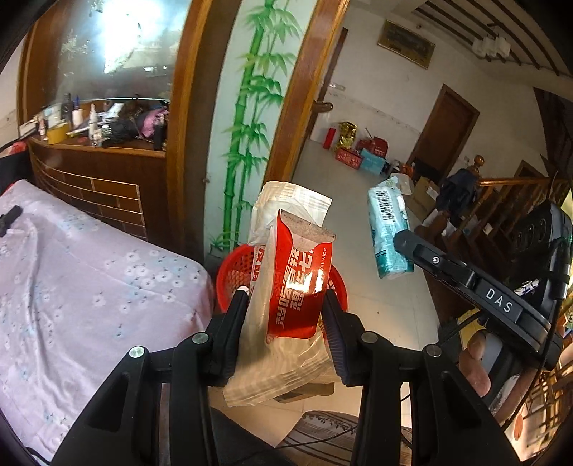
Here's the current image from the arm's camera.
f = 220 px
### Relative position in the image: is the red wet-wipe packet right or left of the pale floral cloth at (108, 309)?
right

### to bring the red wet-wipe packet to the pale floral cloth at (108, 309), closer to camera or farther from camera?
farther

